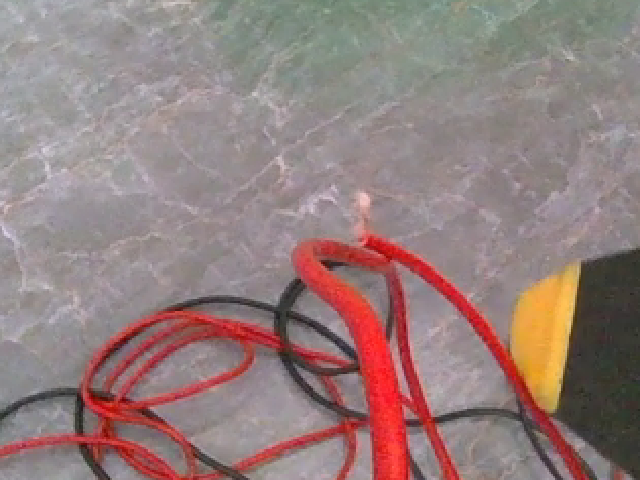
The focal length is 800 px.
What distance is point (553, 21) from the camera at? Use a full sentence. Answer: The camera sees point (553, 21) at a depth of 48.8cm.
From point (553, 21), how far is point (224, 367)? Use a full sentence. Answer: The real-world distance between point (553, 21) and point (224, 367) is approximately 29.6cm.
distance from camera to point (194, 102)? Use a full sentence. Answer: Relative to the camera, point (194, 102) sits at a depth of 43.6cm.
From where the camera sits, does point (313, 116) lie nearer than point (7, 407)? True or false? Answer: False
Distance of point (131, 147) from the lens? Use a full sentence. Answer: Point (131, 147) lies at roughly 42.0cm from the camera.
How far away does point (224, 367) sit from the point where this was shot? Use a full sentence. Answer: The distance from the camera to point (224, 367) is 37.0cm.
